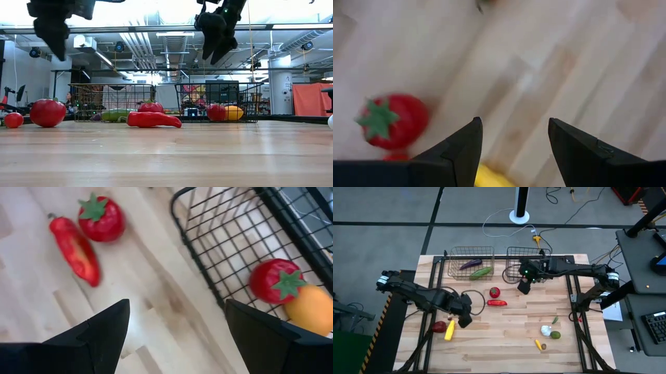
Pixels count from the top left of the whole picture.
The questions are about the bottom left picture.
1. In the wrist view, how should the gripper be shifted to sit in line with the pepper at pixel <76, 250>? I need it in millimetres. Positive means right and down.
[-148, -6]
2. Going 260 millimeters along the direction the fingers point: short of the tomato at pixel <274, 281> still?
Nope
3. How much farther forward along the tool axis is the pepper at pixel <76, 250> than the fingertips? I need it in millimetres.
162
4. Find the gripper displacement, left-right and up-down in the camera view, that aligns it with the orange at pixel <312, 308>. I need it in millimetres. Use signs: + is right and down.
[194, 65]
